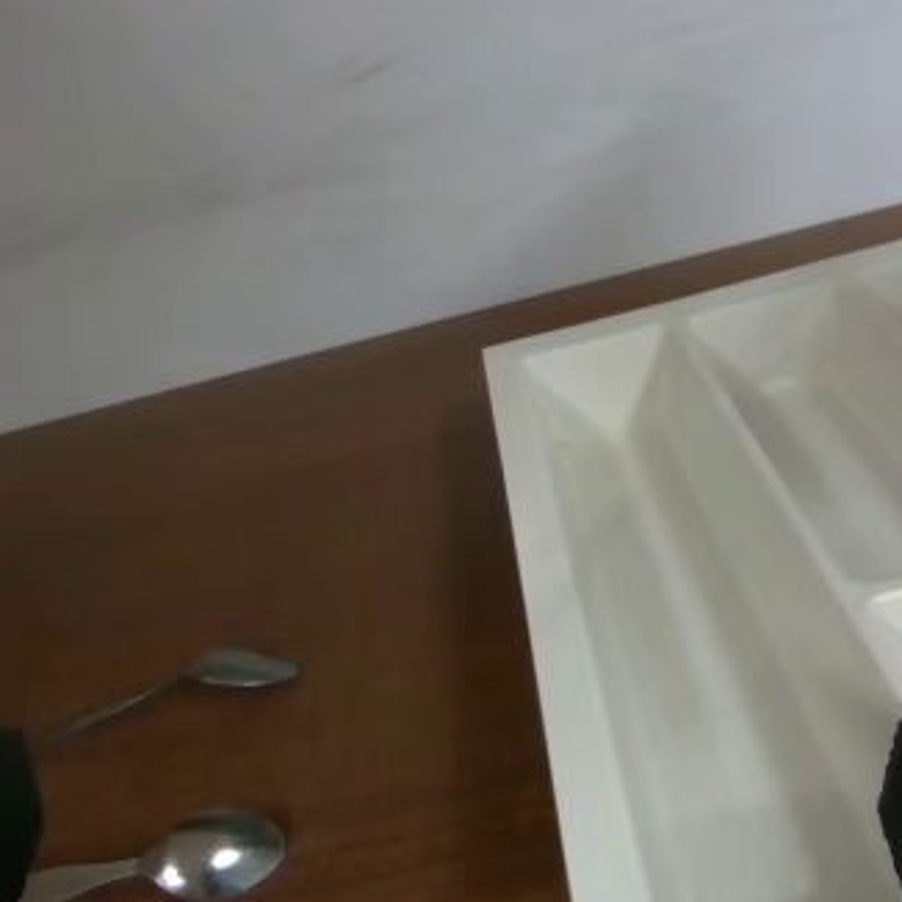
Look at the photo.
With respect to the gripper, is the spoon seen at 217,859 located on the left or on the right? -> Left
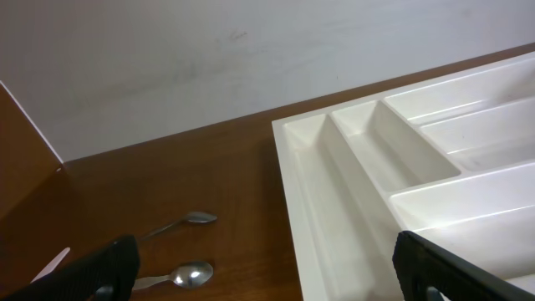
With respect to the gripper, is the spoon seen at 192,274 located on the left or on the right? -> Left
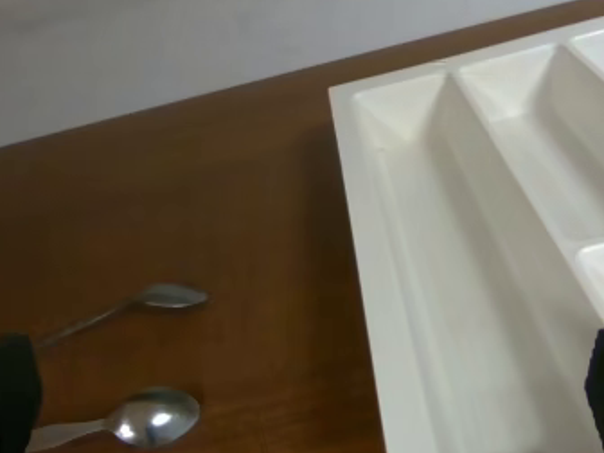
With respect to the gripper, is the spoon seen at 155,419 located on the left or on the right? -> Left
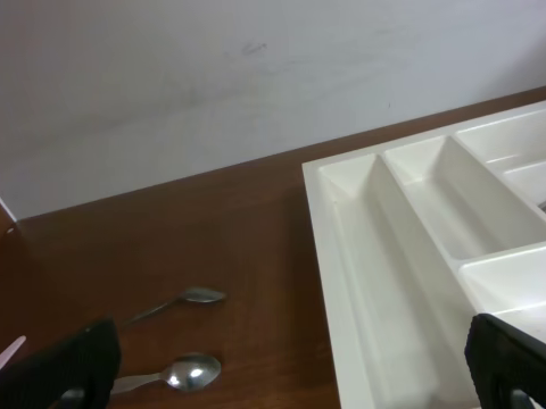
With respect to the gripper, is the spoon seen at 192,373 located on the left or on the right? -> Left
